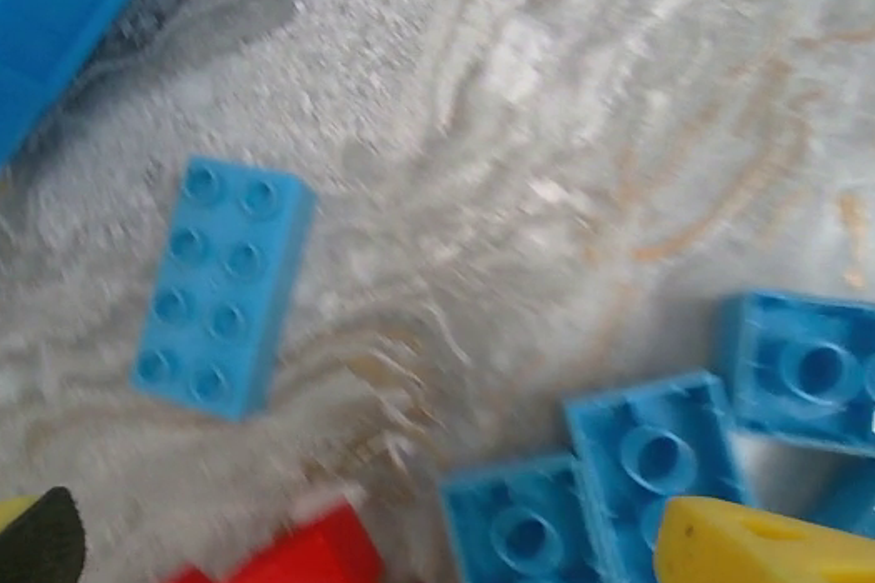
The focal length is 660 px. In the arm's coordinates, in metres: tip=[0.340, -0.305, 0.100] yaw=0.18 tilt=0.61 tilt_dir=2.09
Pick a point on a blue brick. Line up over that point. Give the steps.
Blue brick: at (239, 225)
Going straight down, the gripper lands at: (431, 459)
Offset right in the image ≈ -0.045 m
Offset up in the image ≈ 0.060 m
Image right, in the arm's axes = (cos(yaw), sin(yaw)) = (cos(0.18), sin(0.18)) = (0.984, 0.179)
Image up, in the arm's axes = (-sin(yaw), cos(yaw)) = (-0.179, 0.984)
Move = offset right × image right + offset up × image up = -0.045 × (0.984, 0.179) + 0.060 × (-0.179, 0.984) = (-0.055, 0.051) m
Target = tip + move = (0.340, -0.305) + (-0.055, 0.051) = (0.285, -0.254) m
Distance to move = √((-0.055)² + 0.051²) = 0.075 m
Lined up already (within 0.02 m)? 0.075 ≥ 0.02, so no
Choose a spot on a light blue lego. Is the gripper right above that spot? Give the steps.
Light blue lego: at (799, 355)
Going straight down, the gripper lands at: (431, 459)
Offset right in the image ≈ 0.081 m
Offset up in the image ≈ 0.027 m
Image right, in the arm's axes = (cos(yaw), sin(yaw)) = (cos(0.18), sin(0.18)) = (0.984, 0.179)
Image up, in the arm's axes = (-sin(yaw), cos(yaw)) = (-0.179, 0.984)
Move = offset right × image right + offset up × image up = 0.081 × (0.984, 0.179) + 0.027 × (-0.179, 0.984) = (0.075, 0.041) m
Target = tip + move = (0.340, -0.305) + (0.075, 0.041) = (0.415, -0.264) m
Distance to move = √(0.075² + 0.041²) = 0.085 m
Lined up (within 0.02 m)? 0.085 ≥ 0.02, so no
